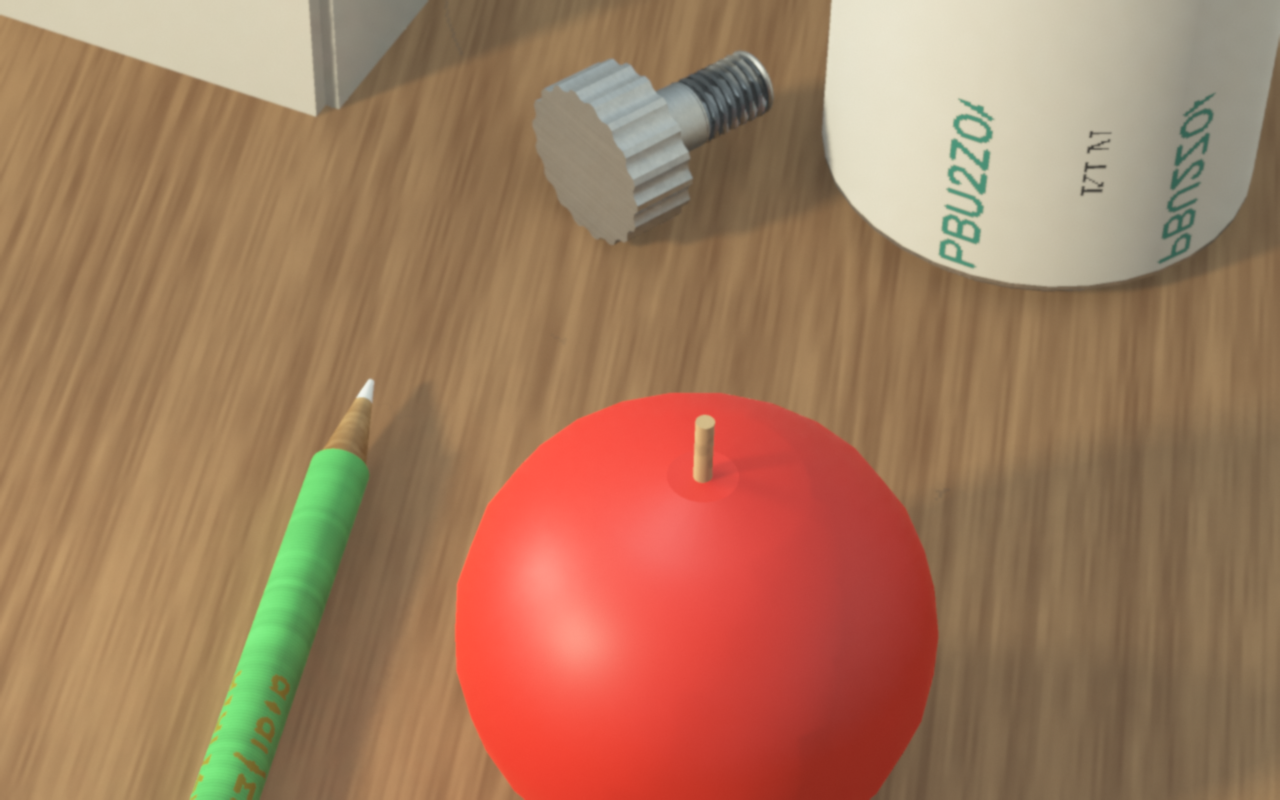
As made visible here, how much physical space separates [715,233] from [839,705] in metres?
0.147

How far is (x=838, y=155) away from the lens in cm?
56.3

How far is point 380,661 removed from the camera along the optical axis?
0.497 metres

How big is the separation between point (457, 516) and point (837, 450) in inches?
3.40

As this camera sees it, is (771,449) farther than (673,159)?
No

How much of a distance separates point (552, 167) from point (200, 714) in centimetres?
12.4

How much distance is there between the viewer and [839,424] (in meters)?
0.534

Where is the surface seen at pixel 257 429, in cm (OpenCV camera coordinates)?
(-6.1, 0.5, 53.0)

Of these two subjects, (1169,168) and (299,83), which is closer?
(1169,168)

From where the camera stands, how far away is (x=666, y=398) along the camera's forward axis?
457 millimetres

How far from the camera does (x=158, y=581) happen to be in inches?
19.97

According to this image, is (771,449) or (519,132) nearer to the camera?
(771,449)

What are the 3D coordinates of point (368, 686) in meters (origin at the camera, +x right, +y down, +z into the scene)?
(-0.040, 0.042, 0.493)

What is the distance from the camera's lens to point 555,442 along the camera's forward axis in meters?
0.456

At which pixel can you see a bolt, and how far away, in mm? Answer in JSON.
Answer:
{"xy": [638, 138], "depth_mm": 544}

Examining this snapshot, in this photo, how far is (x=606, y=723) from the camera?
433 mm

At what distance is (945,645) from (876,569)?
0.064 m

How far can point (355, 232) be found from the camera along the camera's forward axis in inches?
22.19
